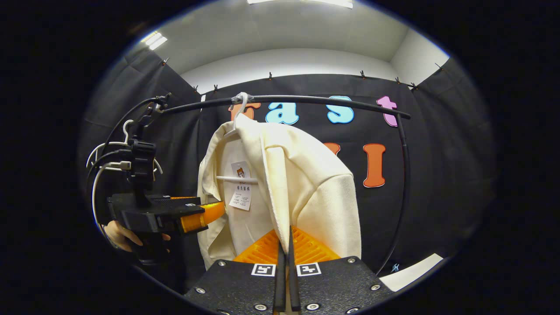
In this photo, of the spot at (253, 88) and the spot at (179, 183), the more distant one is the spot at (253, 88).
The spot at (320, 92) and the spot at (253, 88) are 60.4 cm apart.
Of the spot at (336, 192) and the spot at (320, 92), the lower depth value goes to the spot at (336, 192).
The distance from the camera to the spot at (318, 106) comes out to 95.9 cm.
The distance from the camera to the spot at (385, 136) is 80.6 cm.
